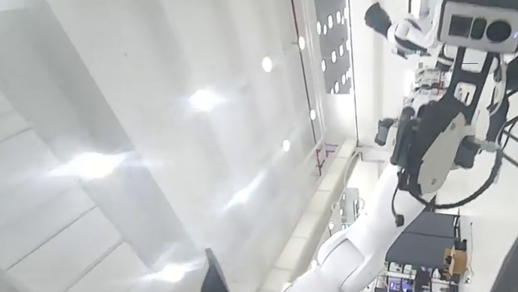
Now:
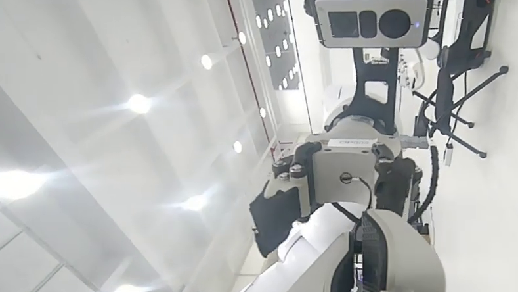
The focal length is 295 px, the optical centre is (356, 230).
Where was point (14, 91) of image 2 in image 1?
[103, 83]
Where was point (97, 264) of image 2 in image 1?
[152, 243]
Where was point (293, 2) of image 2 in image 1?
[353, 11]
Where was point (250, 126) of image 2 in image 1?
[300, 127]
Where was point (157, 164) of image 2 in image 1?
[212, 157]
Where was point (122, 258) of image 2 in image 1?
[173, 240]
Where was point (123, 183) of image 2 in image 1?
[182, 172]
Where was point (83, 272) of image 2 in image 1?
[139, 249]
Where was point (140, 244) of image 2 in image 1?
[190, 229]
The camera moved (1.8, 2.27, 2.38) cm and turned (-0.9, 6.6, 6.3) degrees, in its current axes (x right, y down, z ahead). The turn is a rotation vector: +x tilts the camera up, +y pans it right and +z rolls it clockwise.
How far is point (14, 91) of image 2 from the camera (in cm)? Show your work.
Match in image 1: (103, 83)
Lens distortion: small
Without the rotation = (103, 83) rotated by (0.9, -6.6, -6.3) degrees = (17, 93)
Parallax in x = 17 - 14 = 3 px, too small to triangulate
Depth ≈ 289.4 cm
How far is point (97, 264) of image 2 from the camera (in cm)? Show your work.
Match in image 1: (152, 243)
Lens distortion: small
Without the rotation = (152, 243) rotated by (0.9, -6.6, -6.3) degrees = (100, 266)
Parallax in x = 100 - 97 = 3 px, too small to triangulate
Depth ≈ 376.1 cm
